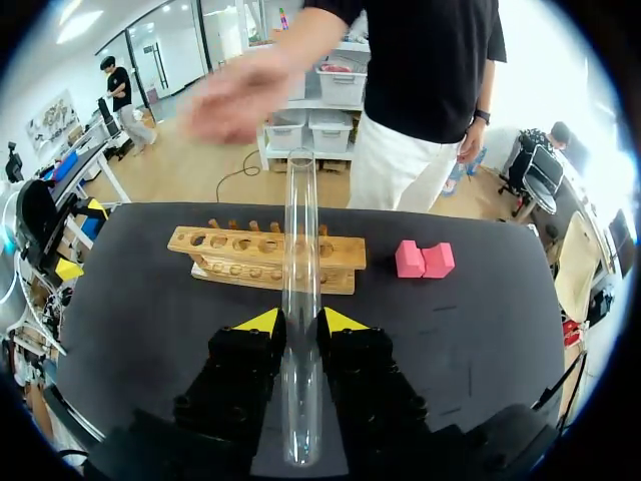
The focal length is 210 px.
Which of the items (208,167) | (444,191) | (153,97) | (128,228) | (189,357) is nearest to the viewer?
(189,357)

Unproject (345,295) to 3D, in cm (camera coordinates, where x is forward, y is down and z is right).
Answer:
(27.8, 8.4, 5.1)

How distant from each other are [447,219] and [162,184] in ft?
7.265

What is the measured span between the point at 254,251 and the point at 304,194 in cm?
11.6

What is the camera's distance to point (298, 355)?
9.7 centimetres

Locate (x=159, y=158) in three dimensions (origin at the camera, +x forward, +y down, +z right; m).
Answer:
(1.995, -0.908, -1.796)

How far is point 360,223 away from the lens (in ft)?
1.142

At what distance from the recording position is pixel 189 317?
0.255 metres

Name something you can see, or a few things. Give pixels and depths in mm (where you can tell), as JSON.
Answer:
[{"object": "clear glass test tube", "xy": [301, 252]}, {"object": "wooden rack", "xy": [265, 259], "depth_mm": 217}]

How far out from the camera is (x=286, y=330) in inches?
4.05

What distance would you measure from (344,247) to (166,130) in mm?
3612

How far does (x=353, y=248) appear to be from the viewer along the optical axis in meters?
0.221

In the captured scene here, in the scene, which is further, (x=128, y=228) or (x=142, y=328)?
(x=128, y=228)

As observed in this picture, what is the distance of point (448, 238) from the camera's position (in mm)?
325

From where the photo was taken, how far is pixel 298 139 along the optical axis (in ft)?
4.728

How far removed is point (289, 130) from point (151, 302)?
4.588 ft

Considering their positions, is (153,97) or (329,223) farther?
(153,97)

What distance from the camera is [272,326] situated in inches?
3.50
